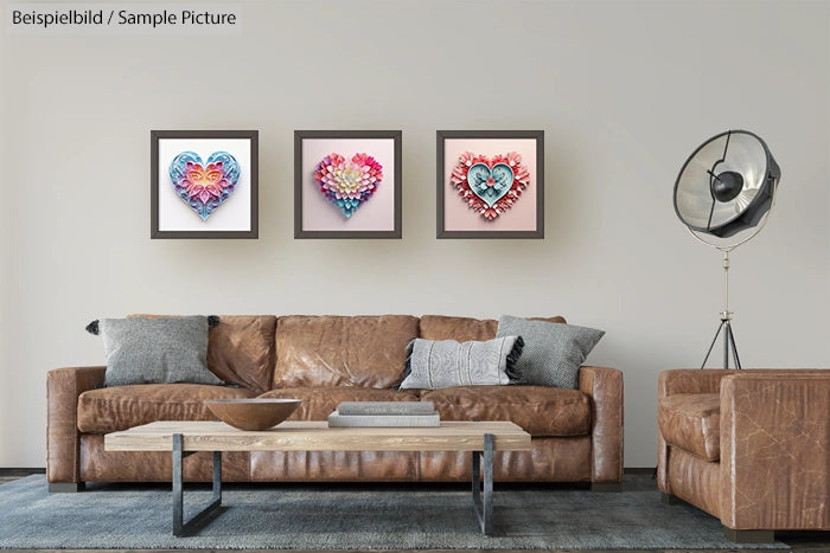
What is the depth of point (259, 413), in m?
2.93
